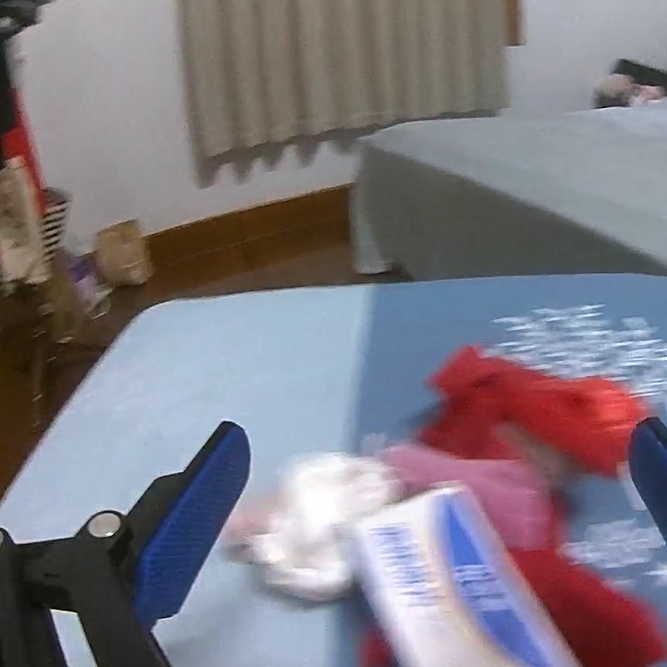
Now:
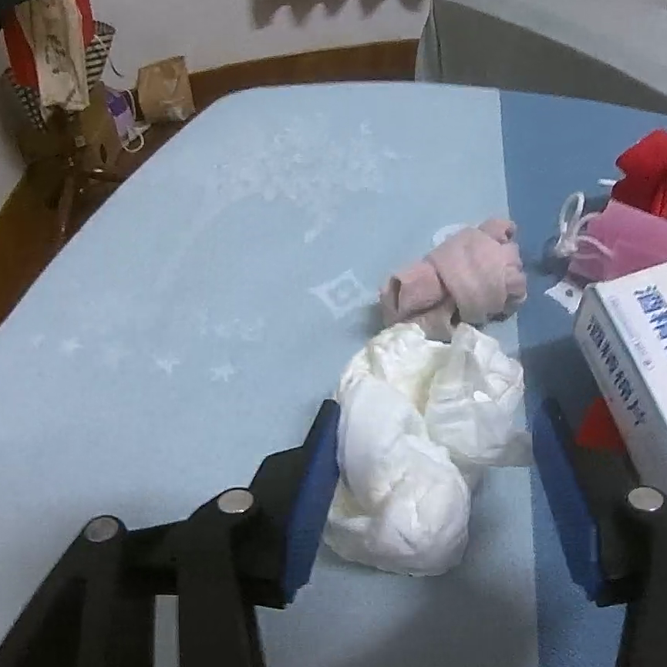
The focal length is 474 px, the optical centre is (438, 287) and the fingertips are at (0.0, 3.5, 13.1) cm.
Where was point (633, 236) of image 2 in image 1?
[414, 466]
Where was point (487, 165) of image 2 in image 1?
[341, 383]
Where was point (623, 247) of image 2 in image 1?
[406, 476]
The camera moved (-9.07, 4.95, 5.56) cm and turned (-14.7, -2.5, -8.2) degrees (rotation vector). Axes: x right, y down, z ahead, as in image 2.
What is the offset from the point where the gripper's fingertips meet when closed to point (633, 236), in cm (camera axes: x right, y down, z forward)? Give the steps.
Match in image 1: (414, 466)
Lens distortion: small
With the camera's turn undone = (414, 466) rotated by (14.7, 2.5, 8.2) degrees = (420, 333)
Disparity in x = 420 - 633 = -213 px
Pixels from centre = 420 - 438 = -18 px
Depth = (focal length * move right - pixels from centre * move ahead) / disparity = (474 * (-9.07) - (-18) * 5.56) / (-213) = (-4299.18 - (-100.08)) / (-213) = -4199.1 / (-213) = 19.7 cm
Right of the camera ≈ 8.7 cm
Down from the camera ≈ -2.3 cm
Offset = (right, down, depth) - fingertips = (8.7, -2.3, 19.7) - (0.0, 3.5, 13.1) = (8.7, -5.8, 6.6) cm
Between the fingers? no
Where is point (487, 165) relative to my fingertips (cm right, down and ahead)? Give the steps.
Match in image 1: (341, 383)
Lens distortion: small
With the camera's turn undone = (341, 383) rotated by (14.7, 2.5, 8.2) degrees = (360, 247)
Disparity in x = 360 - 487 = -127 px
Pixels from centre = 360 - 438 = -78 px
Depth = (focal length * move right - pixels from centre * move ahead) / disparity = (474 * (-9.07) - (-78) * 5.56) / (-127) = (-4299.18 - (-433.68)) / (-127) = -3865.5 / (-127) = 30.4 cm
Right of the camera ≈ 3.2 cm
Down from the camera ≈ -8.1 cm
Offset = (right, down, depth) - fingertips = (3.2, -8.1, 30.4) - (0.0, 3.5, 13.1) = (3.2, -11.6, 17.3) cm
Between the fingers? no
